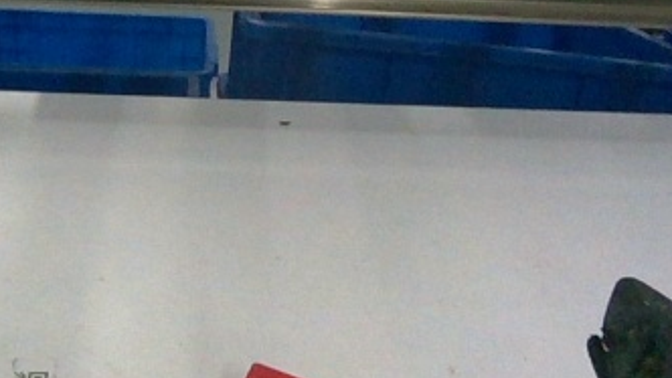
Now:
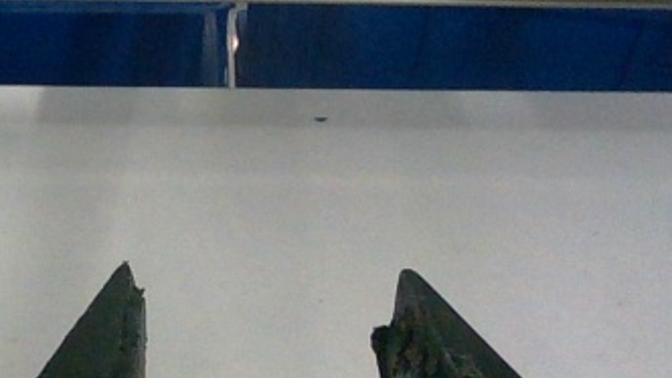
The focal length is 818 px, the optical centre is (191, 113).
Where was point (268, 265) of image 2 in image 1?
[233, 231]
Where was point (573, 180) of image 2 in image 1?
[505, 176]
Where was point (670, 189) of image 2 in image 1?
[590, 184]
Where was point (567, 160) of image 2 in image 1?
[501, 161]
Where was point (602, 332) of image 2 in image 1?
[523, 287]
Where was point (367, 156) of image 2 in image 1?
[324, 152]
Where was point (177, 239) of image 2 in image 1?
[154, 210]
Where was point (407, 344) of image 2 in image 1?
on the gripper
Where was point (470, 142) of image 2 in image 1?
[416, 145]
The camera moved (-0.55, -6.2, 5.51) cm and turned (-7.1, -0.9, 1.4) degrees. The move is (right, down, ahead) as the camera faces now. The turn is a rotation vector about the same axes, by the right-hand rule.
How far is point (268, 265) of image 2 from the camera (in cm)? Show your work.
Same point in image 1: (233, 231)
Lens distortion: small
With the camera's turn undone = (233, 231) rotated by (7.1, 0.9, -1.4) degrees = (247, 128)
Parallax in y = 128 − 265 = -137 px
Pixels from centre = 128 − 113 = 15 px
Depth = (focal length × move down − pixels from centre × move ahead) / parallax = (818 × (-6.2) − 15 × 5.51) / (-137) = (-5071.6 − 82.65) / (-137) = -5154.25 / (-137) = 37.6 cm
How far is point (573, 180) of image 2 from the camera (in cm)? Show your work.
Same point in image 1: (505, 176)
Lens distortion: small
With the camera's turn undone = (505, 176) rotated by (7.1, 0.9, -1.4) degrees = (520, 67)
Parallax in y = 67 − 180 = -113 px
Pixels from centre = 67 − 113 = -46 px
Depth = (focal length × move down − pixels from centre × move ahead) / parallax = (818 × (-6.2) − (-46) × 5.51) / (-113) = (-5071.6 − (-253.46)) / (-113) = -4818.14 / (-113) = 42.6 cm
